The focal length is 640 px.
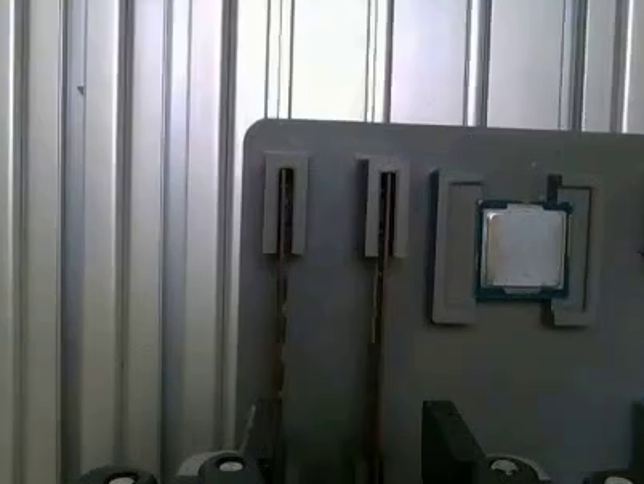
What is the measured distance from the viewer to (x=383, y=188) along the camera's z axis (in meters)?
0.224

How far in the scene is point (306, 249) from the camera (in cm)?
24.2

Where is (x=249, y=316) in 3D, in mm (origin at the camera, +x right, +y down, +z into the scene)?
(-28, 28, 243)

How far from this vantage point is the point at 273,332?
244 mm

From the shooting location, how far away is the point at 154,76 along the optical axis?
242mm

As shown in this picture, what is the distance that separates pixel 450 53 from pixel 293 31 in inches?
2.46

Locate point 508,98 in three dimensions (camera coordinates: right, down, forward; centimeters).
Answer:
(7.4, -5.7, 25.1)

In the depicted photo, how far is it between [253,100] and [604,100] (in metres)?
0.141

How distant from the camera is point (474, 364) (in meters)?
0.251

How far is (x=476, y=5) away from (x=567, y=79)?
1.87 inches

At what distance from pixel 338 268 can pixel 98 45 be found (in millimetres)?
126

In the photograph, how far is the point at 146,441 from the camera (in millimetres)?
252

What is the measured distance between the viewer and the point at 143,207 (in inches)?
9.67

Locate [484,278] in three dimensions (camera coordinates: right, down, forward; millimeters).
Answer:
(61, 13, 239)

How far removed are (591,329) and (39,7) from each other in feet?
0.819

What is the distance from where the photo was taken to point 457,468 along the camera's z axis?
0.382 feet

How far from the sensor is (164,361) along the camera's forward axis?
251mm

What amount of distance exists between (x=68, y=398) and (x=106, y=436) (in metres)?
0.022
